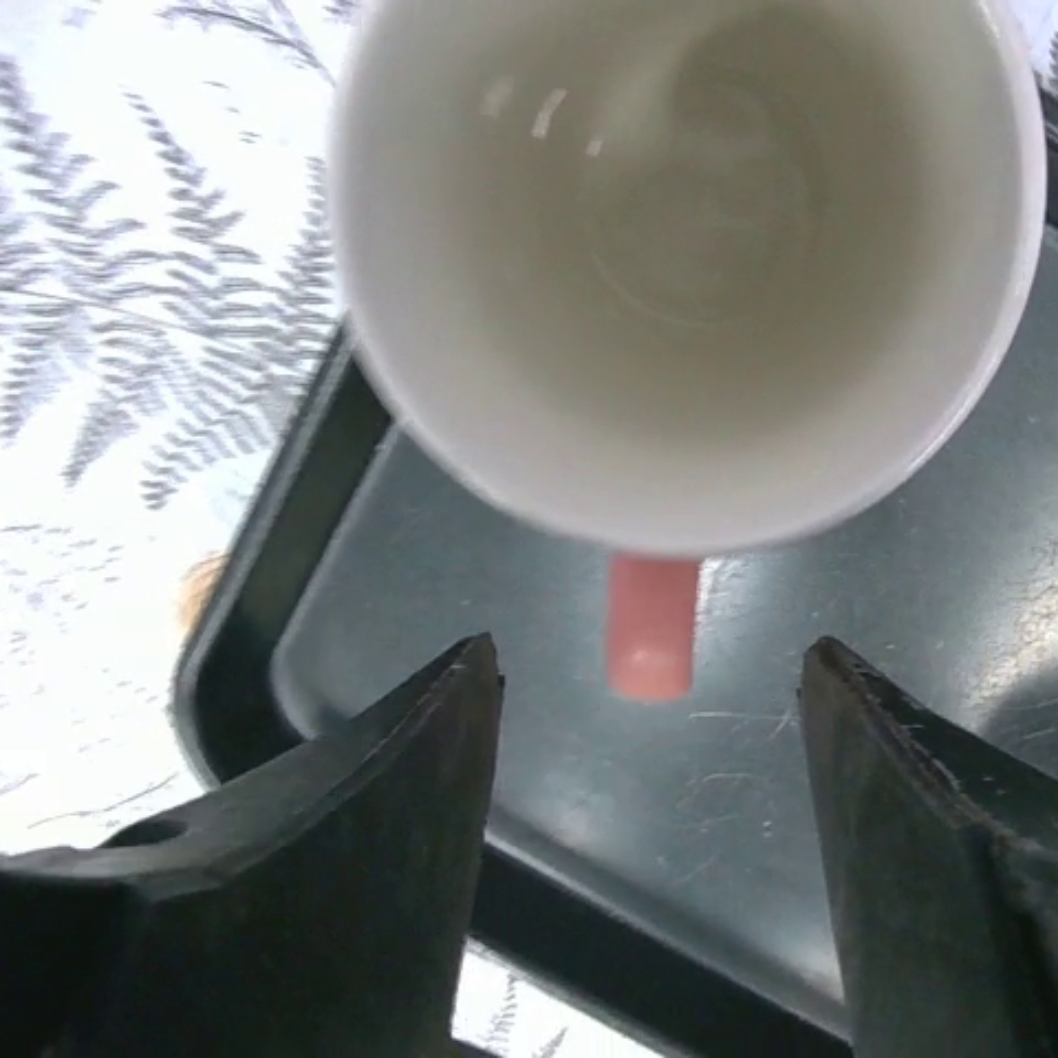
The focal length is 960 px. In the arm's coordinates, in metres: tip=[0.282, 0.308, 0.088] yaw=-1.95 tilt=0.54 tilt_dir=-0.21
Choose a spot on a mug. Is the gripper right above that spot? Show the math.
Mug: pixel (693, 199)
Going straight down, the gripper lands at: (688, 496)
Gap right in the image ≈ 0.001 m
Gap up in the image ≈ 0.067 m
Image right, in the arm's axes = (cos(yaw), sin(yaw)) = (cos(-1.95), sin(-1.95)) = (-0.370, -0.929)
Image up, in the arm's axes = (-sin(yaw), cos(yaw)) = (0.929, -0.370)
Move = gap right × image right + gap up × image up = 0.001 × (-0.370, -0.929) + 0.067 × (0.929, -0.370) = (0.062, -0.026) m
New position = tip + move = (0.282, 0.308) + (0.062, -0.026) = (0.344, 0.282) m
Length of the move = √(0.062² + (-0.026)²) = 0.067 m
Lined up (within 0.02 m)? 0.067 ≥ 0.02, so no
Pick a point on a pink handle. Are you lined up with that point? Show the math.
Pink handle: pixel (653, 583)
Going straight down, the gripper lands at: (688, 496)
Gap right in the image ≈ 0.002 m
Gap up in the image ≈ 0.016 m (measured parallel to the ground, though from here the point appears below the landing spot)
Image right, in the arm's axes = (cos(yaw), sin(yaw)) = (cos(-1.95), sin(-1.95)) = (-0.370, -0.929)
Image up, in the arm's axes = (-sin(yaw), cos(yaw)) = (0.929, -0.370)
Move = gap right × image right + gap up × image up = 0.002 × (-0.370, -0.929) + 0.016 × (0.929, -0.370) = (0.014, -0.008) m
New position = tip + move = (0.282, 0.308) + (0.014, -0.008) = (0.296, 0.300) m
Length of the move = √(0.014² + (-0.008)²) = 0.016 m
Lined up (within 0.02 m)? 0.016 < 0.02, so yes
